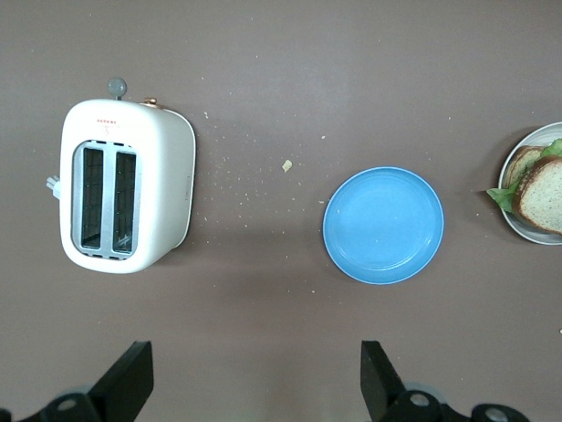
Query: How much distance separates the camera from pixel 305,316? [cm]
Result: 63.9 centimetres.
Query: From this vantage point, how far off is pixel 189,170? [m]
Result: 0.558 metres.
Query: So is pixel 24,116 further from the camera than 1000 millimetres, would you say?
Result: No.
